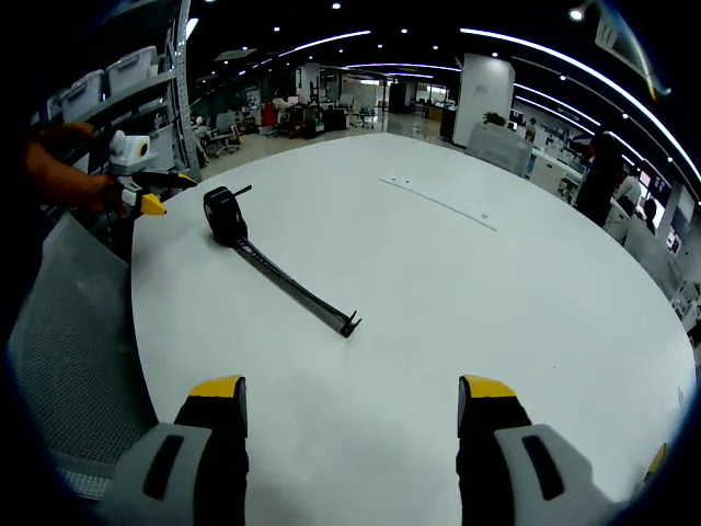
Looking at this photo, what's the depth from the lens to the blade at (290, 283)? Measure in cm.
26.6 centimeters

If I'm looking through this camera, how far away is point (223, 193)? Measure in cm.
30.3 centimeters

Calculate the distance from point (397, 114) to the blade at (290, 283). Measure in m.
6.389 meters

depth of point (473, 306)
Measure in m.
0.259 meters

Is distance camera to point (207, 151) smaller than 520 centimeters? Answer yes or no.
yes

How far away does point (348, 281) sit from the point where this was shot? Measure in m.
0.287 meters

